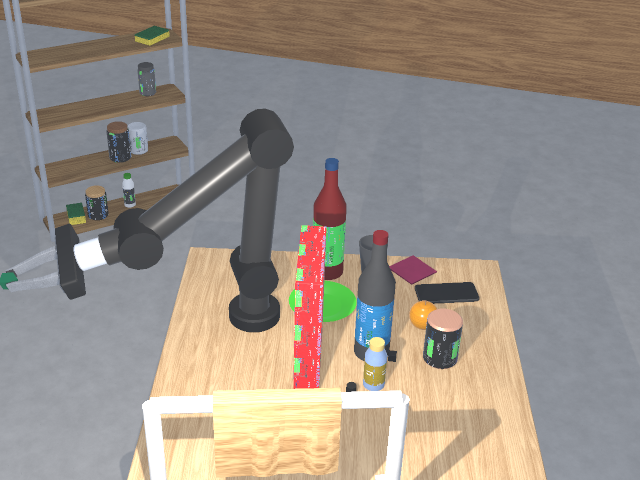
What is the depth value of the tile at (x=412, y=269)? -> 7.2 ft
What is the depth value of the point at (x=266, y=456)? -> 4.8 ft
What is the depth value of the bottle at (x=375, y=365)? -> 5.9 ft
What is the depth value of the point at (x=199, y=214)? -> 12.1 ft
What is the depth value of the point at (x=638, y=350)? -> 10.1 ft
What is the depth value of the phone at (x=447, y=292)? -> 7.0 ft
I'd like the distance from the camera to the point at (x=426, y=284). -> 7.0 ft
